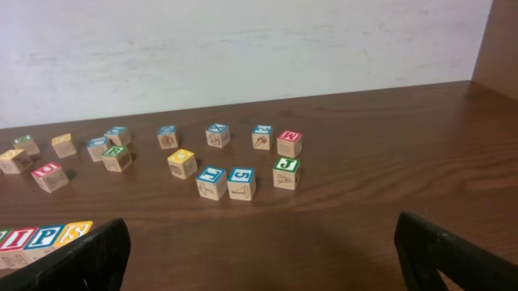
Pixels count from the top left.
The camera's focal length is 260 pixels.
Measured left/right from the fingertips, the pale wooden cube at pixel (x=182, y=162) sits 11 centimeters left.
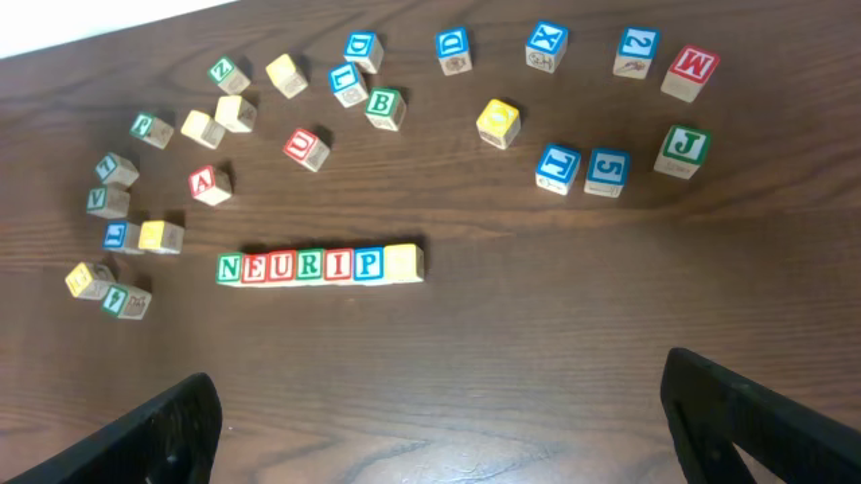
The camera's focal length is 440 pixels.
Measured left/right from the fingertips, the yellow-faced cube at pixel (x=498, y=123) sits 6 centimeters right.
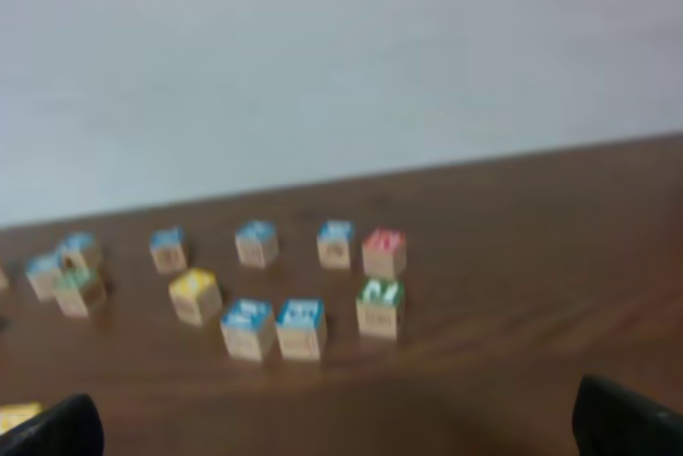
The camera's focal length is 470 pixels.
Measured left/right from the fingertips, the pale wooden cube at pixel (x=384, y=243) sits 5 centimeters right.
